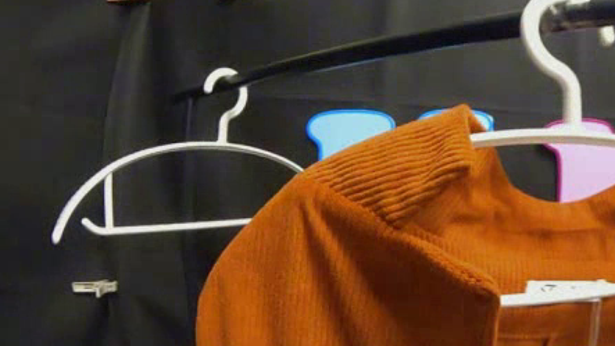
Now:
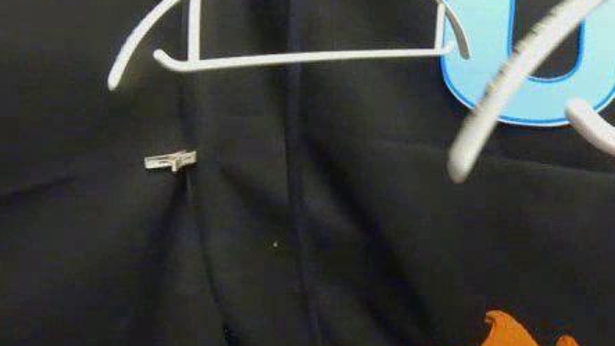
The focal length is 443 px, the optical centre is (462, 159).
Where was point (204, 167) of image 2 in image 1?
[124, 296]
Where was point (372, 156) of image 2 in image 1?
hidden
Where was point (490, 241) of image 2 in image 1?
out of view
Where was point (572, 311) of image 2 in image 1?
out of view
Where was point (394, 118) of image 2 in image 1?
hidden
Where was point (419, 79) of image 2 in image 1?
hidden
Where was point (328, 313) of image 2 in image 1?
out of view
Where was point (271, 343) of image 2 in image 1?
out of view
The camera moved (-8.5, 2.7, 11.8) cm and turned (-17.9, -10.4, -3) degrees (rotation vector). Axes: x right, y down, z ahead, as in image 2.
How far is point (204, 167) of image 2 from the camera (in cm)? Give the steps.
Match in image 1: (124, 296)
Lens distortion: too large to triangulate
Estimated depth ≈ 80.9 cm
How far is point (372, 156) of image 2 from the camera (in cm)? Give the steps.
Match in image 1: hidden, so can't triangulate
Estimated depth ≈ 73.3 cm
